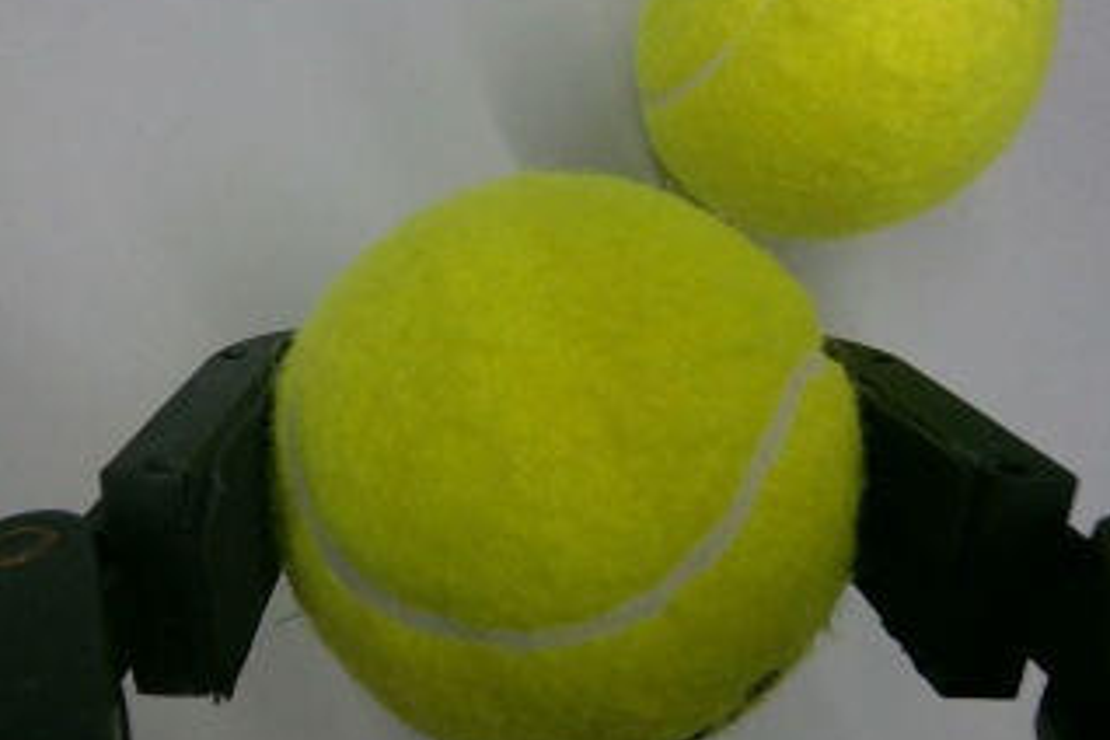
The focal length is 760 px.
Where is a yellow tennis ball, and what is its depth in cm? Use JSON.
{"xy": [570, 434], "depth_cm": 6.7}
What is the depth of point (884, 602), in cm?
8.1
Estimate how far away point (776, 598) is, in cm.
6.7
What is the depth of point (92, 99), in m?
0.15
